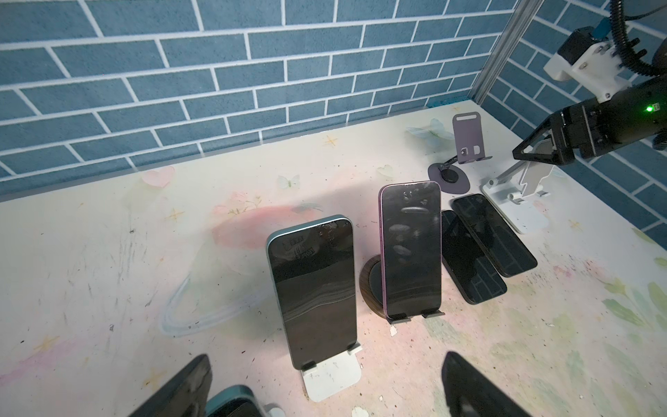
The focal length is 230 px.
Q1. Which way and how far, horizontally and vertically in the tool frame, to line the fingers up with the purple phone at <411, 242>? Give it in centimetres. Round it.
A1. 9 cm right, then 5 cm down

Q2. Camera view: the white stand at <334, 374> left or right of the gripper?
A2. Right

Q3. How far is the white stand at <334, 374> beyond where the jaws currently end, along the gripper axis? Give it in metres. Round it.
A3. 0.10 m

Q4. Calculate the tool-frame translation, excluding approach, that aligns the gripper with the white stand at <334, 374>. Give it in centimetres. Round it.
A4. 1 cm right, then 17 cm down

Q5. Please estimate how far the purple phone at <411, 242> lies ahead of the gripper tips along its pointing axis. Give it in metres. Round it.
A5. 0.16 m

